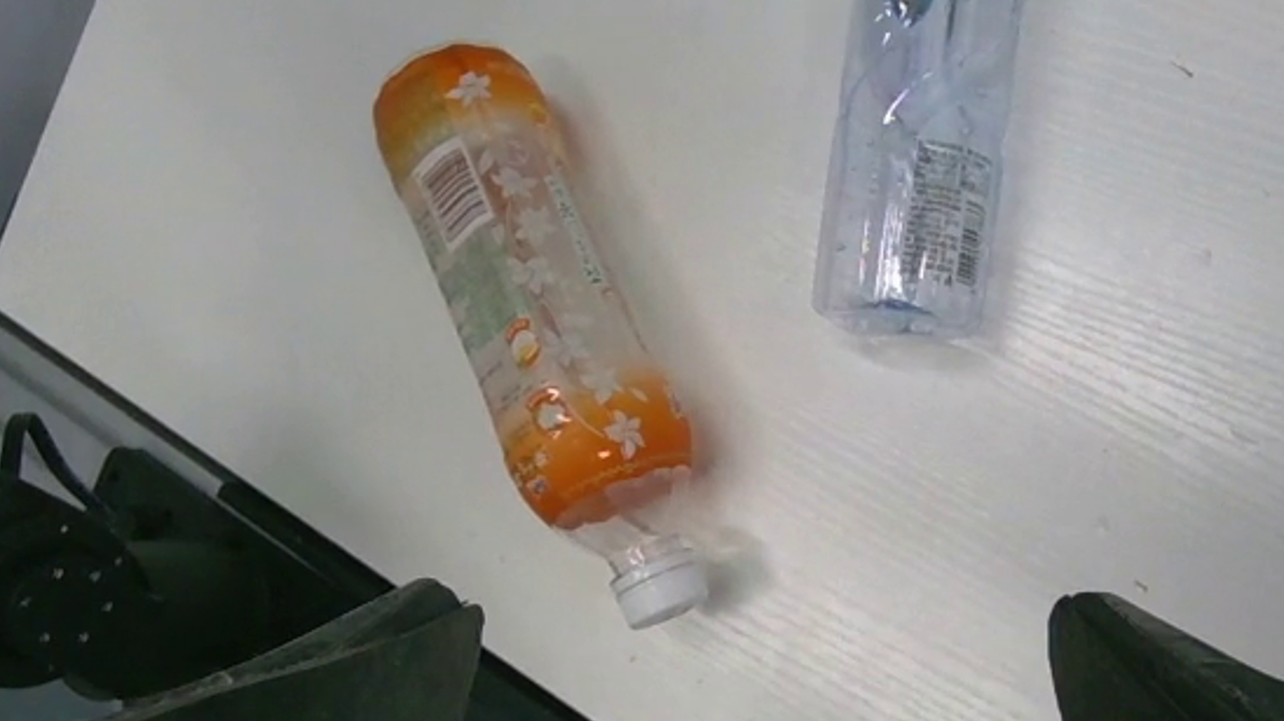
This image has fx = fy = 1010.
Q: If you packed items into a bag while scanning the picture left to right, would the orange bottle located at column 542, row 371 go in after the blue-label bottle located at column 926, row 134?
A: no
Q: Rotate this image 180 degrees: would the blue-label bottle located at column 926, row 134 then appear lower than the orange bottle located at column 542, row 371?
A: yes
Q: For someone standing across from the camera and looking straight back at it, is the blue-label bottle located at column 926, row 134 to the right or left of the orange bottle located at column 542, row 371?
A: left
